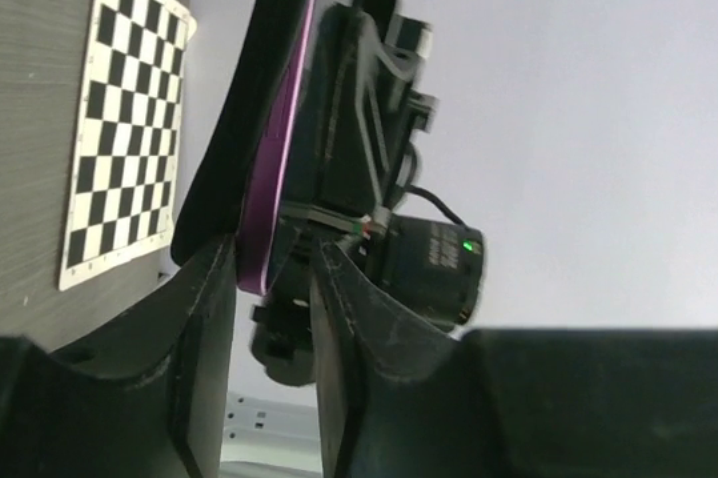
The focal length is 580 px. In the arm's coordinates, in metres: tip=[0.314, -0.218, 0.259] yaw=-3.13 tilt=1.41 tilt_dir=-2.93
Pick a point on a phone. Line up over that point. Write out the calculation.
Phone: at (281, 136)
Going straight down, the gripper lands at: (263, 240)
Error right in the picture ≈ 0.009 m
Error up in the picture ≈ 0.027 m
Picture right, in the arm's axes = (cos(yaw), sin(yaw)) = (cos(-3.13), sin(-3.13)) = (-1.000, -0.012)
Picture up, in the arm's axes = (-sin(yaw), cos(yaw)) = (0.012, -1.000)
Move = error right * picture right + error up * picture up = 0.009 * (-1.000, -0.012) + 0.027 * (0.012, -1.000) = (-0.009, -0.027) m
New position = tip + move = (0.314, -0.218) + (-0.009, -0.027) = (0.305, -0.245) m
Distance to move = sqrt((-0.009)^2 + (-0.027)^2) = 0.028 m
Already lined up (within 0.02 m)? 0.028 >= 0.02, so no
